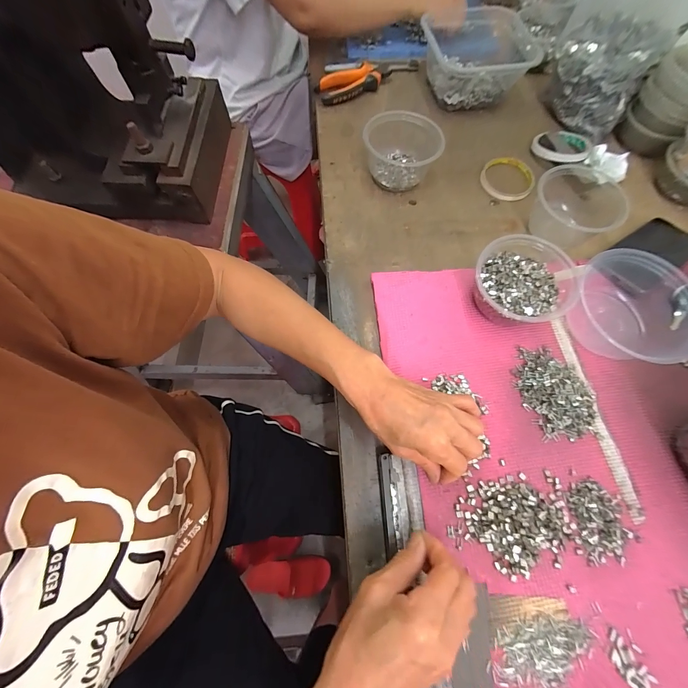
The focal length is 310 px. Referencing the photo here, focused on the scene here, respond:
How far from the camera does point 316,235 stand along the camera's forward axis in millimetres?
1139

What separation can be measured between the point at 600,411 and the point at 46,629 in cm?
51.5

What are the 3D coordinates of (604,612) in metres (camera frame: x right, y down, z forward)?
(0.239, 0.246, 0.281)

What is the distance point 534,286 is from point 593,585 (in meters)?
0.30

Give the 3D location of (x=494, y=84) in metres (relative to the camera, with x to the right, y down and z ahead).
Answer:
(0.257, -0.442, 0.523)

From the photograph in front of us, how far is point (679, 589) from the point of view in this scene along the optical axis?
28.8 centimetres

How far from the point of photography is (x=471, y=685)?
10.37 inches

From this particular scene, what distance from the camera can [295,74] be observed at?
74.2cm

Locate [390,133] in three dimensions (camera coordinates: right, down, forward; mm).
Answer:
(71, -322, 470)

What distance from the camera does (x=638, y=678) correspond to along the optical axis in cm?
26.2

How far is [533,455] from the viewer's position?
0.33 m

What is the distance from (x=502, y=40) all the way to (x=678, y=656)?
895 millimetres

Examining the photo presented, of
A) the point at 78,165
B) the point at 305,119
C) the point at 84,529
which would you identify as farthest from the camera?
the point at 305,119

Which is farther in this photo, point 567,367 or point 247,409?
point 247,409

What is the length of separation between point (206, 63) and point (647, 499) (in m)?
1.07

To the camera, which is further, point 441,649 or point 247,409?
point 247,409

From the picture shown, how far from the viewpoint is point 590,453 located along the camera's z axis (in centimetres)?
33.3

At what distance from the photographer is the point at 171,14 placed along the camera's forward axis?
64.0 cm

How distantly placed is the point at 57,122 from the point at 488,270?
60.3 centimetres

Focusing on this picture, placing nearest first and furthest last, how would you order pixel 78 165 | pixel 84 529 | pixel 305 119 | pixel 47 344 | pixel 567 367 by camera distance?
pixel 47 344
pixel 84 529
pixel 567 367
pixel 78 165
pixel 305 119

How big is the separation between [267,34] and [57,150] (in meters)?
0.46

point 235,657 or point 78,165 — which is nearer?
point 235,657

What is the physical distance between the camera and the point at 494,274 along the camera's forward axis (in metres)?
0.36
